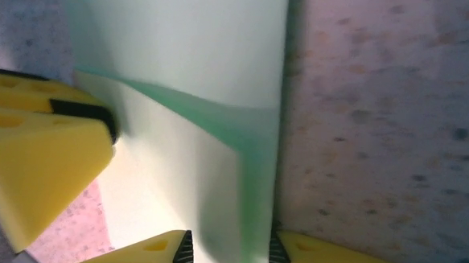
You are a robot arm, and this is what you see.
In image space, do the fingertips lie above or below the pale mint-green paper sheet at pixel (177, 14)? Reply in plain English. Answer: The fingertips appear below the pale mint-green paper sheet at pixel (177, 14) in the photo.
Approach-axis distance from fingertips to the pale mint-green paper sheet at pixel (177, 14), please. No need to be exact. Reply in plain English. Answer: About 2 centimetres.
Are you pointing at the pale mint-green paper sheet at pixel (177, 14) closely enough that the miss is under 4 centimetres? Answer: No.
